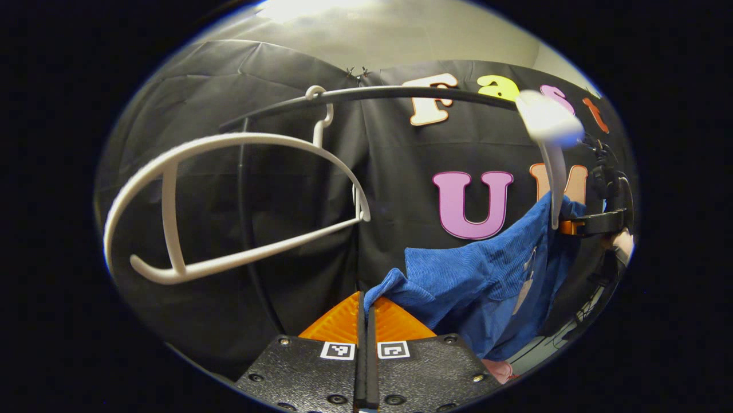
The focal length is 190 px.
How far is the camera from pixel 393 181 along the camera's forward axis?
2.576ft

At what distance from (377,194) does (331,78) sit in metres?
0.713

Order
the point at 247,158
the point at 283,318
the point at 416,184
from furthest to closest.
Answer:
the point at 416,184 > the point at 283,318 > the point at 247,158

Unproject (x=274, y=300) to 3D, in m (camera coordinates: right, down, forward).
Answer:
(-0.280, 0.314, 0.444)

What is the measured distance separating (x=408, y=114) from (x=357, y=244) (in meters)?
0.737

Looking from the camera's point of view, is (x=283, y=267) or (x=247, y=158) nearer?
(x=247, y=158)

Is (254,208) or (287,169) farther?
(287,169)

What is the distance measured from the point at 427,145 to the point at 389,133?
19.1 centimetres

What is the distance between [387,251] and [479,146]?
25.89 inches

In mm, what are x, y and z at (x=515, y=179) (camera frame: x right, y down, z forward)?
(554, -125, 507)

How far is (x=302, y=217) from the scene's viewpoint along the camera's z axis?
545mm

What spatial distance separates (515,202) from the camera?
1.719 feet

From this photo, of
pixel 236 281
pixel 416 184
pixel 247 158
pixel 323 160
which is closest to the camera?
pixel 247 158

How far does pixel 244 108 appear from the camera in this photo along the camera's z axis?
1.205ft

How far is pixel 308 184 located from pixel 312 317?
0.546 m

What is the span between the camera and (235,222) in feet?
1.197

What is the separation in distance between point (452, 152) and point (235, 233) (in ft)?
2.614

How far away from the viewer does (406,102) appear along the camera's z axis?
720 mm

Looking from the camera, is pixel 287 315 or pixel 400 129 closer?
pixel 287 315

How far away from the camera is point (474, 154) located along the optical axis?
23.57 inches

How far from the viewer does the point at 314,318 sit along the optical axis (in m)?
0.553

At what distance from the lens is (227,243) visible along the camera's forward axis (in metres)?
0.343

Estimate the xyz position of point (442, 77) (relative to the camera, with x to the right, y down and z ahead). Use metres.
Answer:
(0.365, -0.714, 0.600)
